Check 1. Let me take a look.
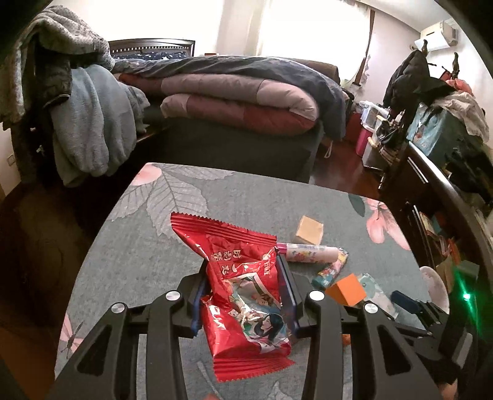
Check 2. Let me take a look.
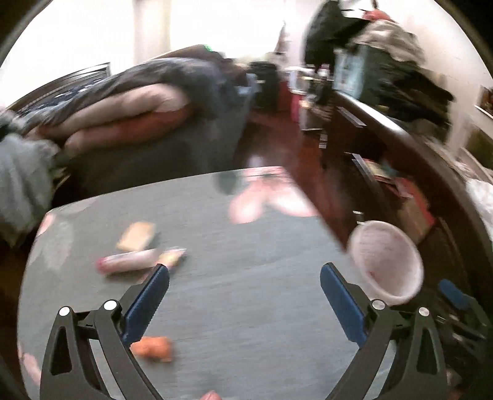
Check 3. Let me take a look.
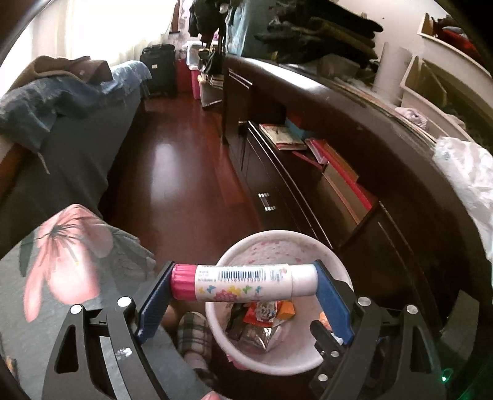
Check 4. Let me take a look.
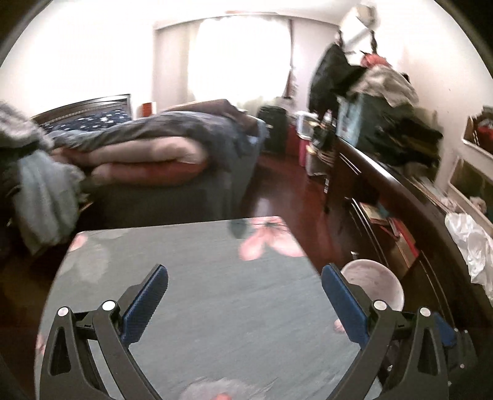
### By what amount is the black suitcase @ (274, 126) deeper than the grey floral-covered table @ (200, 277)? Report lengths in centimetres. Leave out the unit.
222

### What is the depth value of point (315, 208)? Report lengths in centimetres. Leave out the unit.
159

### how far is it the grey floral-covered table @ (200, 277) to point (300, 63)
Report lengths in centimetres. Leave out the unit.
325

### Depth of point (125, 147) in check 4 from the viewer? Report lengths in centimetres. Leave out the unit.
59

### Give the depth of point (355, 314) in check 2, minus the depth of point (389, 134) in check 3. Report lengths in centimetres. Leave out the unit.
-12

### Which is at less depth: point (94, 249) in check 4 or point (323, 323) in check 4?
point (323, 323) in check 4

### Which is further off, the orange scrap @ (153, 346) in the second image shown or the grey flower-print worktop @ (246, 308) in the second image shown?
grey flower-print worktop

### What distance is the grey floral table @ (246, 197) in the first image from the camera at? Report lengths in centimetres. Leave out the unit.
32

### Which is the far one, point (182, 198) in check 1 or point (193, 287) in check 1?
point (182, 198) in check 1

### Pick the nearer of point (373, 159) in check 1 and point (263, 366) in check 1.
point (263, 366) in check 1

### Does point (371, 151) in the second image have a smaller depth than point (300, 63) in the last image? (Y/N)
Y.

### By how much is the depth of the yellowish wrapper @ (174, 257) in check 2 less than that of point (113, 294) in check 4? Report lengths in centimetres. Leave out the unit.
4

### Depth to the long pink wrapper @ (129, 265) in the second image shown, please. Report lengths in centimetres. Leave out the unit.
19

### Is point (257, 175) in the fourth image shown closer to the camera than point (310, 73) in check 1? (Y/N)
N.

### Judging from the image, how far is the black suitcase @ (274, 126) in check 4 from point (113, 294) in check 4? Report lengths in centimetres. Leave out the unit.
277

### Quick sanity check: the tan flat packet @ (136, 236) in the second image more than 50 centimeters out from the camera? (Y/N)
N.

